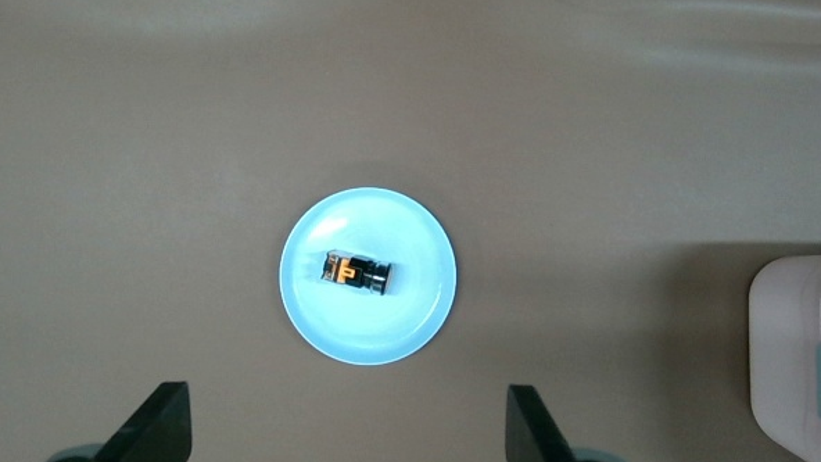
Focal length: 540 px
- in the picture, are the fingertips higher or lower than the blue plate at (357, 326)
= lower
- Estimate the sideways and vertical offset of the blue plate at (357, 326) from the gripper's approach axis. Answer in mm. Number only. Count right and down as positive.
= -17, 97
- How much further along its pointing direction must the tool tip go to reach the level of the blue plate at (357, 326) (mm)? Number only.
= 405
